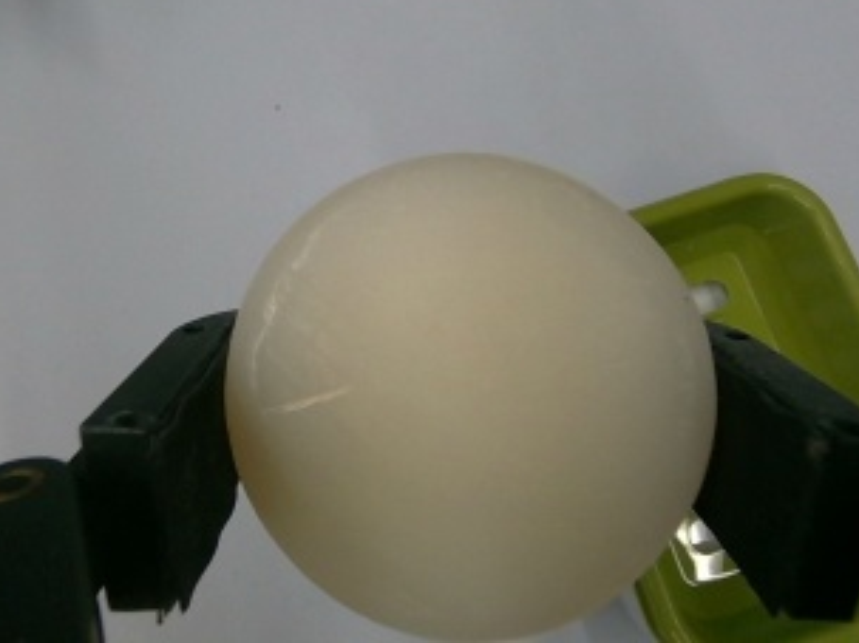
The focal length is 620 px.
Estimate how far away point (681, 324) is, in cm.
7.5
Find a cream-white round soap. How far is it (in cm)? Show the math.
Location: (472, 386)
Edges: (296, 224), (641, 568)
Apparent span = √((641 − 296)² + (568 − 224)²) = 487 px
Real span ≈ 5.9 cm
Distance from the camera = focal length × real span ÷ apparent span = 620 × 5.9 ÷ 487 = 7.5 cm
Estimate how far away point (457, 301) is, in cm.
6.9
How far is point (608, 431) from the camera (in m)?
0.07
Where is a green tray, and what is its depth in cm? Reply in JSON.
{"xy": [747, 233], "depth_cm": 20.0}
